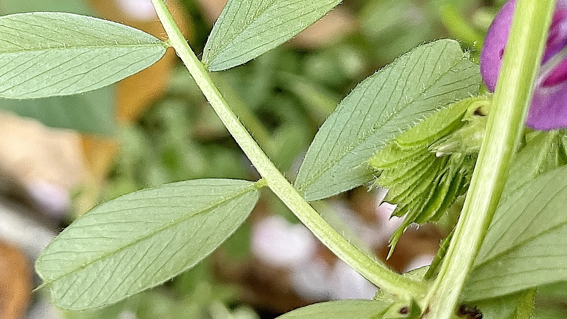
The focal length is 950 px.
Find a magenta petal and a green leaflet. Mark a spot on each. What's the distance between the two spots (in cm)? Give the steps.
Magenta petal: at (496, 44), depth: about 7.5 cm
Green leaflet: at (143, 239), depth: about 8.2 cm
Difference across the image: about 3.3 cm
Depth difference = 8.2 - 7.5 = 0.7 cm
Total distance = sqrt(difference across the image^2 + depth difference^2) = sqrt(3.3^2 + 0.7^2) = 3.4 cm
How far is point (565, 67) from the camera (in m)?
0.074
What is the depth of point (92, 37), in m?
0.086
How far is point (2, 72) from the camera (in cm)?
8.4
